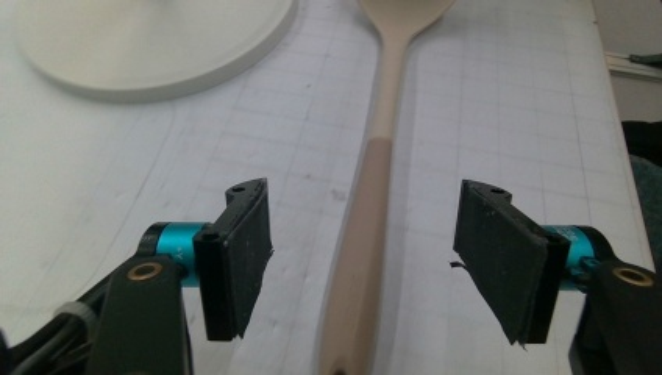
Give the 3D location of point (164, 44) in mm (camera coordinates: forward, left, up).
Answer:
(234, 116, 99)

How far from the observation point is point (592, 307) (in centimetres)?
6.3

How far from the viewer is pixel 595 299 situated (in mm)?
62

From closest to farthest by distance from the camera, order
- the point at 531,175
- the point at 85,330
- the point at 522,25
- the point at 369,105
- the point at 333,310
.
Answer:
the point at 85,330 → the point at 333,310 → the point at 531,175 → the point at 369,105 → the point at 522,25

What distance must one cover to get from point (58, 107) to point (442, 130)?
251mm

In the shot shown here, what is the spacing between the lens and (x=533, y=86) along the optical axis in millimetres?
226

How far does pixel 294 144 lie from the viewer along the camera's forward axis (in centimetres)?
20.7

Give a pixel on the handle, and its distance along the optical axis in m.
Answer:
(367, 217), 0.168 m

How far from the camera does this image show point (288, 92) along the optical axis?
22.5cm

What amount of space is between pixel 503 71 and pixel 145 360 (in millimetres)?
258

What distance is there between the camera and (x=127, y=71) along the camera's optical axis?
222mm

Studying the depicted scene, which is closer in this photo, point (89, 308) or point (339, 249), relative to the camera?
point (89, 308)

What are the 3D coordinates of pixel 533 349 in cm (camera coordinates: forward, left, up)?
(15.3, -9.2, -7.4)

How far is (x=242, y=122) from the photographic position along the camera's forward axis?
21.4 cm

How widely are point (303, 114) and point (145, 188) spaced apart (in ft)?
0.338

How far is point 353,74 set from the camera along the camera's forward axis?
233mm

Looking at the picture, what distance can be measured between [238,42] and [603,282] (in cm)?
23.7

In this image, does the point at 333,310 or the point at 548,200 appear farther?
the point at 548,200
